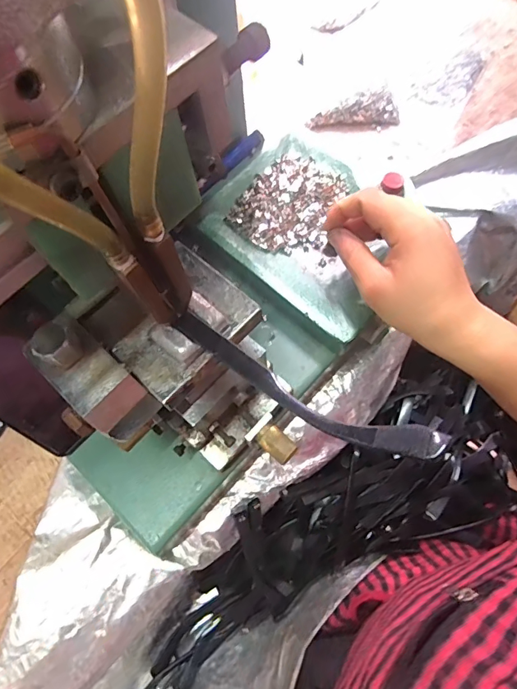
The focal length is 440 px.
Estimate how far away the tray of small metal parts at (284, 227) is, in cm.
41.6
